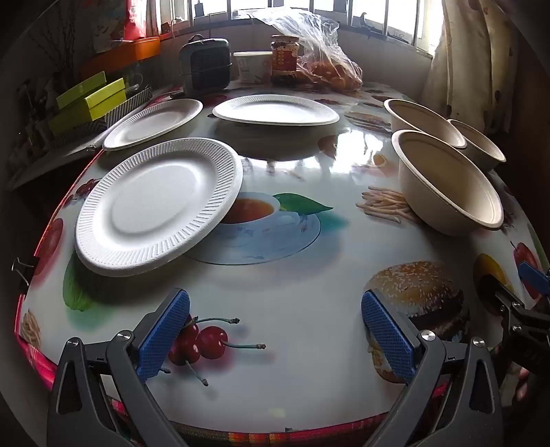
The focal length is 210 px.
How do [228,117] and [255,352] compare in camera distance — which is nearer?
[255,352]

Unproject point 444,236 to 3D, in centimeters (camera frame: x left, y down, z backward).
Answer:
(-15.2, 0.5, -14.3)

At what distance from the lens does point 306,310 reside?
0.111m

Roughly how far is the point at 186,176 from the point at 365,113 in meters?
0.329

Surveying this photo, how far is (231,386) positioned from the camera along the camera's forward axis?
0.276ft

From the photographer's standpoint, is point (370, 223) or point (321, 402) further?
point (370, 223)

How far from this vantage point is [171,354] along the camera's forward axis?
0.303ft

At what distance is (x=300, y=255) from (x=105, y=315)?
143 millimetres

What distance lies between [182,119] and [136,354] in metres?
0.323

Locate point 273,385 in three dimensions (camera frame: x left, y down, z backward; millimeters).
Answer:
(0, 77, -85)

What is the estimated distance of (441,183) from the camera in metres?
0.174

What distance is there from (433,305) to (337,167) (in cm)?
15.1

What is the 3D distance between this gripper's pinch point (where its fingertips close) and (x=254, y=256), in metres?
0.022

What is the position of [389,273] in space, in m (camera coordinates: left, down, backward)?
(-0.077, 0.028, -0.124)

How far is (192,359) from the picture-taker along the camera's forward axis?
3.63 inches

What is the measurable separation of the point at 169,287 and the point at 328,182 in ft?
0.503

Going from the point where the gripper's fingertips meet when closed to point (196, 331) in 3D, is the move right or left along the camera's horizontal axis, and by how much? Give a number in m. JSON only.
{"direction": "left", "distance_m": 0.042}

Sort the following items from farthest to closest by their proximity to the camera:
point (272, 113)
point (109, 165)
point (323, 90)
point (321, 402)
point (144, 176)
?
point (323, 90)
point (272, 113)
point (109, 165)
point (144, 176)
point (321, 402)

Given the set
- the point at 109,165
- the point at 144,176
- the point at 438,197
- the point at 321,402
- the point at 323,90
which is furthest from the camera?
the point at 323,90

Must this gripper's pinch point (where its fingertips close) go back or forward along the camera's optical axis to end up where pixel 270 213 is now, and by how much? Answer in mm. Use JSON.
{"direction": "forward", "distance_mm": 27}

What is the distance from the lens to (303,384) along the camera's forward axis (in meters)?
0.085

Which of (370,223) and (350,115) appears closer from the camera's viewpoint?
(370,223)

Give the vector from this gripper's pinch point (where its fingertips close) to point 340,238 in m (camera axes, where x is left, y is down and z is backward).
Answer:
(-0.047, -0.029, -0.012)

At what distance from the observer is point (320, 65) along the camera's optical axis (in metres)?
0.393

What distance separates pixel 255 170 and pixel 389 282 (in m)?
0.147

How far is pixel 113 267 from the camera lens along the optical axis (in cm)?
10.9

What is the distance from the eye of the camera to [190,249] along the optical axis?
0.137m
